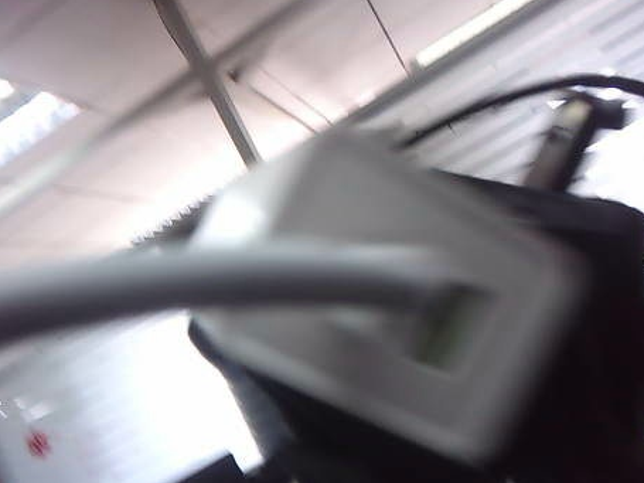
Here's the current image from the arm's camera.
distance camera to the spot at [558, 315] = 8.7 centimetres
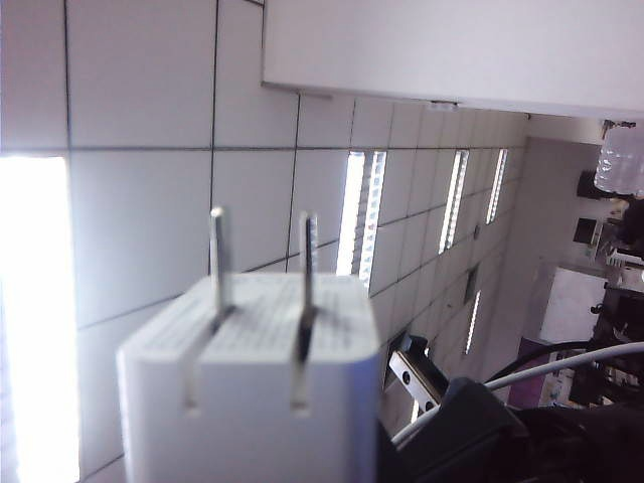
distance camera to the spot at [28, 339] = 145.1 centimetres
